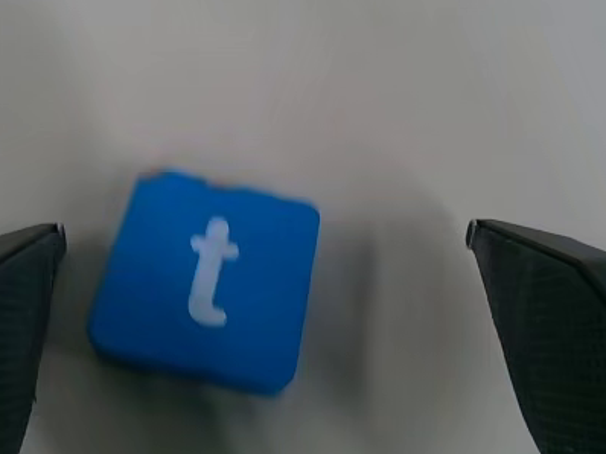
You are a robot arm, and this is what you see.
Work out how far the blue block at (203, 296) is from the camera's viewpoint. About 9.6 cm
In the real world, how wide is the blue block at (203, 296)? About 3.3 cm
